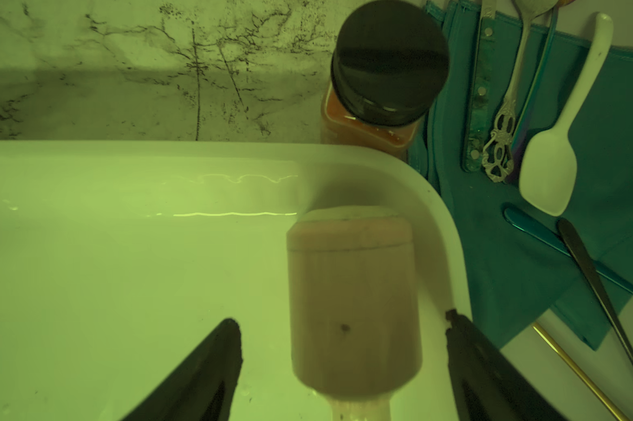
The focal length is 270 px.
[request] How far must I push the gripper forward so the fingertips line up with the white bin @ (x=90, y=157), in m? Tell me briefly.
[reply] 0.042m forward.
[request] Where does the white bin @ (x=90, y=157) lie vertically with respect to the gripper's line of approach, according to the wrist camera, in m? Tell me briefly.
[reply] 0.046m up in the tool frame.
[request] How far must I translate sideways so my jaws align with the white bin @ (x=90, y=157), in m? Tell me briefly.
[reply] Roughly 0.106m to the left for the white bin @ (x=90, y=157).
